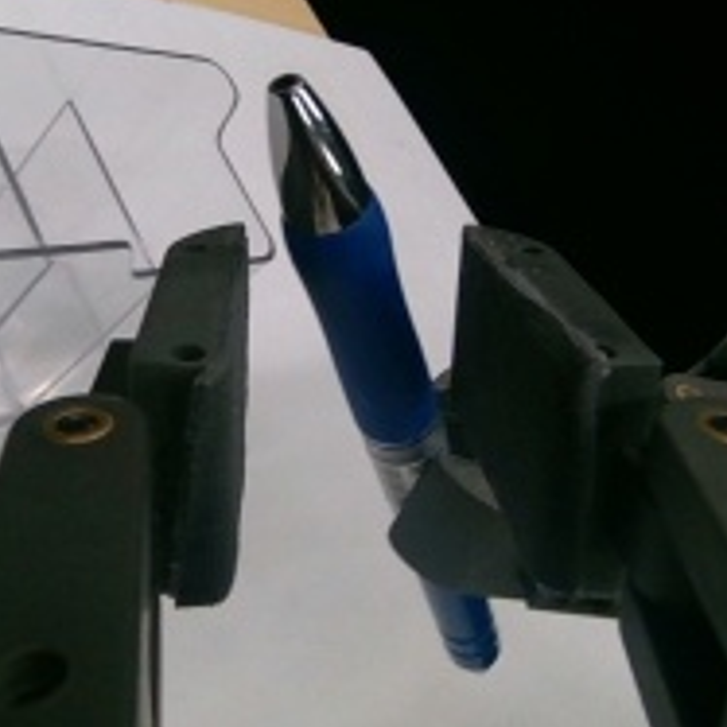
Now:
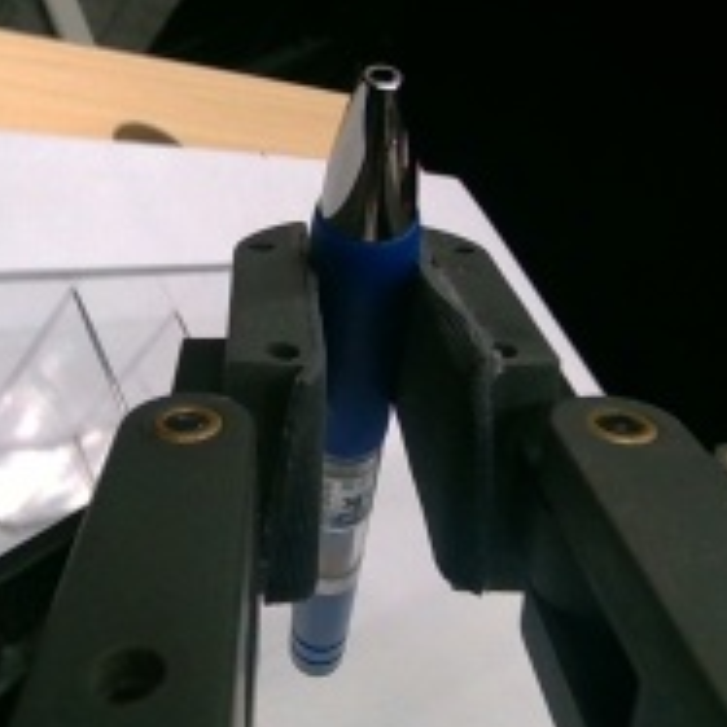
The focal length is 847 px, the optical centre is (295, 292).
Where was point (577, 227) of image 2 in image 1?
[481, 131]
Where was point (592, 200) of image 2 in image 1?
[497, 103]
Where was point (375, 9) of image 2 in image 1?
out of view
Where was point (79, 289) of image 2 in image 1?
out of view
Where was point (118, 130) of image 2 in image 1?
out of view
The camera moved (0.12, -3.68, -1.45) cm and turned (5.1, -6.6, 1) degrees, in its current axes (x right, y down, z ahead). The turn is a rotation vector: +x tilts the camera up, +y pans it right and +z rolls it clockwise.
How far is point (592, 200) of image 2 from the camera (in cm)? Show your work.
Match in image 1: (497, 103)
Lens distortion: small
Without the rotation = (497, 103) rotated by (-5.1, 6.6, -1) degrees = (597, 171)
Shift in y = 171 − 200 = -29 px
Pixels from centre = 171 − 292 = -121 px
Depth = (focal length × move down − pixels from centre × move ahead) ÷ shift = (847 × (-3.68) − (-121) × (-1.45)) ÷ (-29) = (-3116.96 − 175.45) ÷ (-29) = -3292.41 ÷ (-29) = 113.5 cm
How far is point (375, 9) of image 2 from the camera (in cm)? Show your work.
Match in image 1: out of view, so can't triangulate
Estimated depth ≈ 132.8 cm
